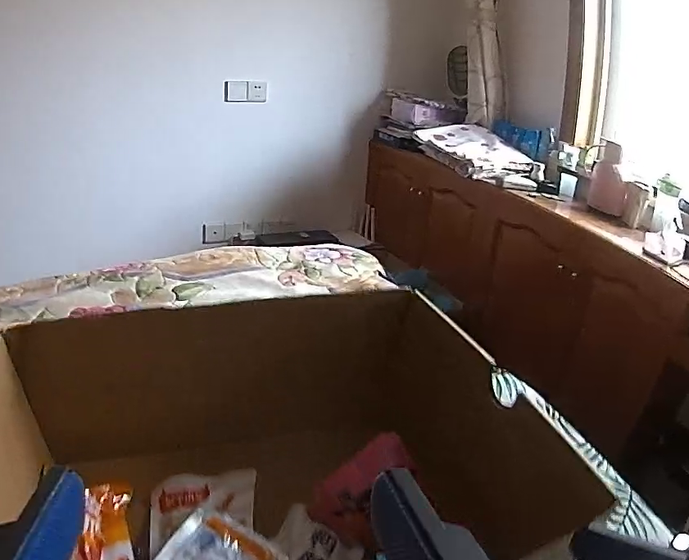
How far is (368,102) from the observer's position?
217.1cm

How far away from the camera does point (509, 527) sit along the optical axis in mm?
285

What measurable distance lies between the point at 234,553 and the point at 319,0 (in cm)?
209.2

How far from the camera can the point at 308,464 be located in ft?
1.219

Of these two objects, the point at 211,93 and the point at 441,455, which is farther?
the point at 211,93

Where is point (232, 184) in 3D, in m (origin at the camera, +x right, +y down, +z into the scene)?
(-0.453, -0.404, 2.036)

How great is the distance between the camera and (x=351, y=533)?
29.1 centimetres

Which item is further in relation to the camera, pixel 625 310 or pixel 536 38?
pixel 536 38

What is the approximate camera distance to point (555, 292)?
4.822 feet

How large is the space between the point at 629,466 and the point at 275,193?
5.657 feet

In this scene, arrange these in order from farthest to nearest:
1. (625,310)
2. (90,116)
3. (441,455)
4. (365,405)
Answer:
1. (90,116)
2. (625,310)
3. (365,405)
4. (441,455)

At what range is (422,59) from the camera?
2.205m

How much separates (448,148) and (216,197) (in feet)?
3.119

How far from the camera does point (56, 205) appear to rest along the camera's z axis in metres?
1.701

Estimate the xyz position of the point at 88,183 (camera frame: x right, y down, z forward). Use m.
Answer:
(-0.957, -0.398, 1.734)

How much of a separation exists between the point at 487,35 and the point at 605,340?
125.9 centimetres

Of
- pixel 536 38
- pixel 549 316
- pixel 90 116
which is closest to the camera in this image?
pixel 549 316

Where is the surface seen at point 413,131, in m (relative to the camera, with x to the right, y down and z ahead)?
(0.302, -0.611, 2.021)

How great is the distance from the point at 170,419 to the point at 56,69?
1703mm

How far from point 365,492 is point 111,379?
18.8 cm

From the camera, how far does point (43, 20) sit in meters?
1.400

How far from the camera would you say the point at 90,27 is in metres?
1.503
